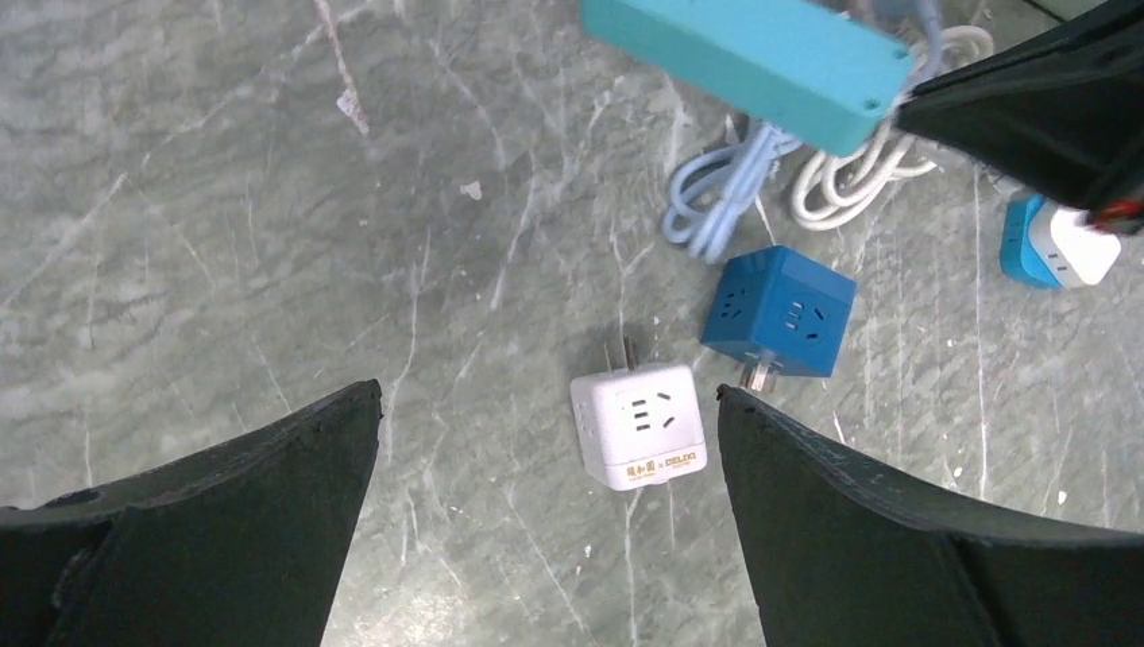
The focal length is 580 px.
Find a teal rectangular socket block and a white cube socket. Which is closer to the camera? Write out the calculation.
Teal rectangular socket block: pixel (800, 66), depth ~ 25.7 cm
White cube socket: pixel (633, 403), depth ~ 29.8 cm
Comparison: 25.7 < 29.8
Closer: teal rectangular socket block
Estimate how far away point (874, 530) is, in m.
0.073
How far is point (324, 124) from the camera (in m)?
0.318
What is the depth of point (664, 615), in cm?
35.8
